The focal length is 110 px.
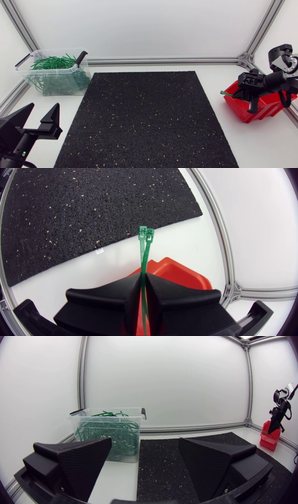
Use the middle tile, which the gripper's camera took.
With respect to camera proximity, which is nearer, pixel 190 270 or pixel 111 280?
pixel 190 270

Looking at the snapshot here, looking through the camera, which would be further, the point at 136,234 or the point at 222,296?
the point at 222,296

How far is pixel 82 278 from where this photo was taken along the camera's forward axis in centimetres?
16.1

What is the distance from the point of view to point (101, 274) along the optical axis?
176mm

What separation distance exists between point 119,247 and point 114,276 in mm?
55

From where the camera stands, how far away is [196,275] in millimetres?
117

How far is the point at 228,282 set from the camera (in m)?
0.34

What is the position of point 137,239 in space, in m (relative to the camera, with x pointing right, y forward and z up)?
(-0.014, 0.213, 0.015)

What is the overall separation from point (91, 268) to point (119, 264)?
0.05m

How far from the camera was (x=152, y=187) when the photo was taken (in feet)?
0.75

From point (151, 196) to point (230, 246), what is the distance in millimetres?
364

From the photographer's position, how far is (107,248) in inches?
7.32

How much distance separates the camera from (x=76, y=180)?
0.16 m

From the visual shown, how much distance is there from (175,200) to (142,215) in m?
0.11

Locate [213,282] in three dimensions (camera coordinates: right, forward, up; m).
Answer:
(0.244, 0.304, -0.125)

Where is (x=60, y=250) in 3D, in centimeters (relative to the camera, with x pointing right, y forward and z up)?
(-14.4, 14.0, -0.6)

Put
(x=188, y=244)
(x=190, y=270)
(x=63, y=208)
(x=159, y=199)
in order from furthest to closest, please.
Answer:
(x=188, y=244) > (x=159, y=199) > (x=63, y=208) > (x=190, y=270)

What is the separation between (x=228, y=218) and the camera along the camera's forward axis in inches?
12.22

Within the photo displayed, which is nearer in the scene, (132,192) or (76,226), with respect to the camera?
(76,226)

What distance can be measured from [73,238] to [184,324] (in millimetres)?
188

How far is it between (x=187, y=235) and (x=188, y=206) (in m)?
0.08

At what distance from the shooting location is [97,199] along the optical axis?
175 millimetres

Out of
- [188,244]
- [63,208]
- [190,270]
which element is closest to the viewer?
[190,270]
